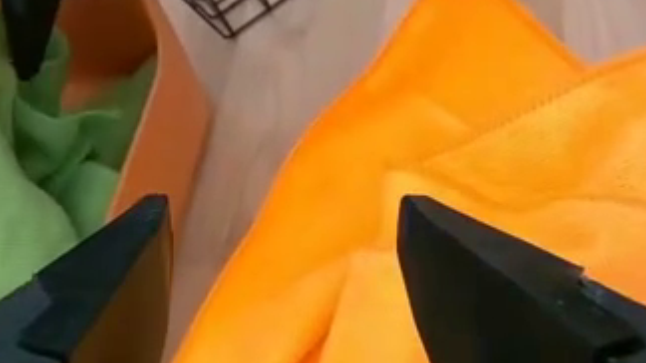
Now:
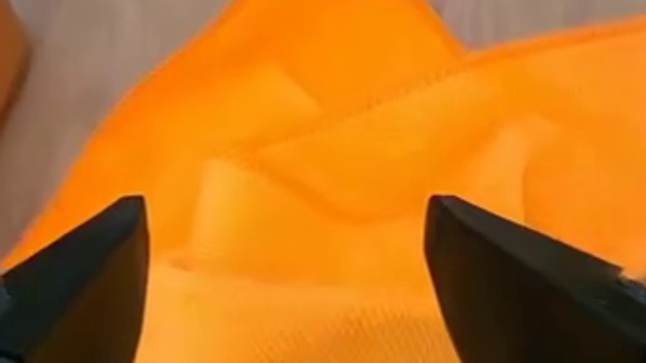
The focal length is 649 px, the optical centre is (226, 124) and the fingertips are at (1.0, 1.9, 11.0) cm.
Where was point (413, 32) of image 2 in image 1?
[538, 56]
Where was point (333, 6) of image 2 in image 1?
[467, 43]
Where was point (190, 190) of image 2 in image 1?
[373, 196]
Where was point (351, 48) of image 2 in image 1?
[487, 75]
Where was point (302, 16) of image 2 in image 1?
[442, 54]
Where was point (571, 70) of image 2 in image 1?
out of view
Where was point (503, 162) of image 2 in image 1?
[633, 153]
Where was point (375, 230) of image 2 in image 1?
[532, 216]
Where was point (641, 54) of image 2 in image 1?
out of view
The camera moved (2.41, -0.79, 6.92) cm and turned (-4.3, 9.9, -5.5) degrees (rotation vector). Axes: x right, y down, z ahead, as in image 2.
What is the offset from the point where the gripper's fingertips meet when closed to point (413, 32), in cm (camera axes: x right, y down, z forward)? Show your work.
Same point in image 1: (538, 56)
Lens distortion: small
With the camera's turn undone = (538, 56) rotated by (4.3, -9.9, 5.5) degrees = (418, 36)
Disparity in x = 418 - 413 = 5 px, too small to triangulate
Estimated depth ≈ 26.1 cm
Right of the camera = (x - centre x) * depth / focal length = (413 - 226) * 26.1 / 649 = 7.5 cm
Down from the camera = (y - centre y) * depth / focal length = (32 - 124) * 26.1 / 649 = -3.7 cm
Offset = (right, down, depth) - fingertips = (7.5, -3.7, 26.1) - (1.0, 1.9, 11.0) = (6.5, -5.6, 15.1) cm
Would the fingertips close on that exact spot? no
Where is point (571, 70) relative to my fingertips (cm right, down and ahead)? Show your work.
Same point in image 1: out of view, so can't triangulate
Estimated depth ≈ 20.5 cm
Right of the camera = (x - centre x) * depth / focal length = (571 - 226) * 20.5 / 649 = 10.9 cm
Down from the camera = (y - centre y) * depth / focal length = (70 - 124) * 20.5 / 649 = -1.7 cm
Offset = (right, down, depth) - fingertips = (10.9, -1.7, 20.5) - (1.0, 1.9, 11.0) = (9.9, -3.6, 9.5) cm
Would the fingertips close on that exact spot? no
